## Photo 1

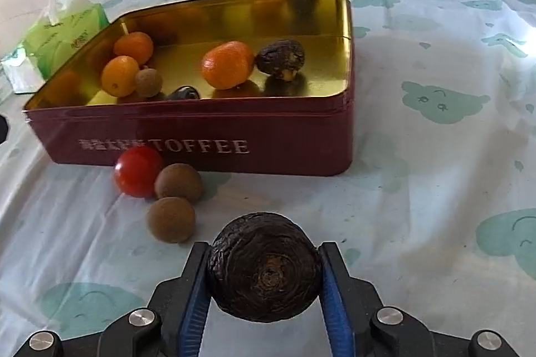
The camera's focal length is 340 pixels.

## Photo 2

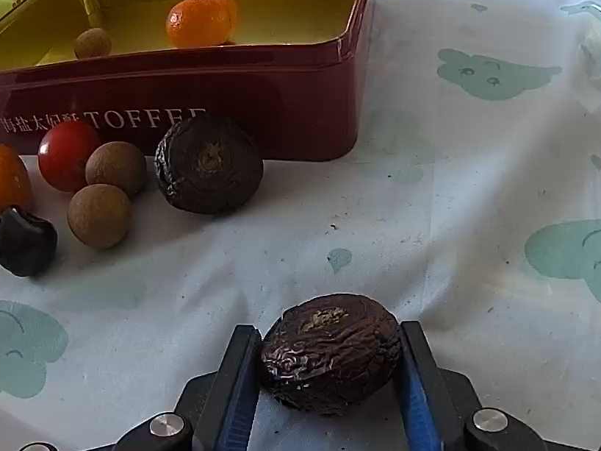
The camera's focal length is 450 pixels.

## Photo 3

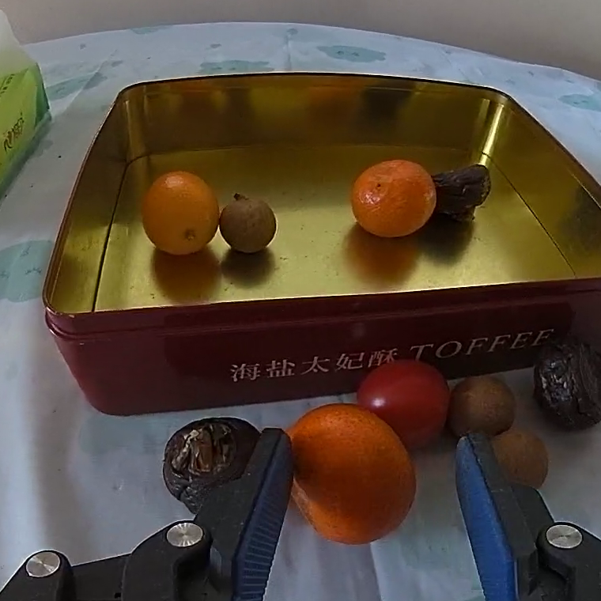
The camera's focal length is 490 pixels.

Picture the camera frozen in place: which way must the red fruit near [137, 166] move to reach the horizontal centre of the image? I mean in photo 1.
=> right
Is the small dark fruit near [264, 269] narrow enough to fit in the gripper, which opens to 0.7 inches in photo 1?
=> no
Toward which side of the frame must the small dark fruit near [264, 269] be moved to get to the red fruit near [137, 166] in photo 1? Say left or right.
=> left
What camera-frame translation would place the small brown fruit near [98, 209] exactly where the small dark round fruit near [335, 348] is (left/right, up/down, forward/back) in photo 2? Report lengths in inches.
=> right 3.3 inches, then down 1.3 inches, then back 1.7 inches
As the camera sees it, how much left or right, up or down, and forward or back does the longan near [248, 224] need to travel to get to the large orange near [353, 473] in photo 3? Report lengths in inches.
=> right 1.9 inches, then down 3.1 inches, then back 3.5 inches
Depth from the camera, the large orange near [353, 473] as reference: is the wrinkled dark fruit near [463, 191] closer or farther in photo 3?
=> farther
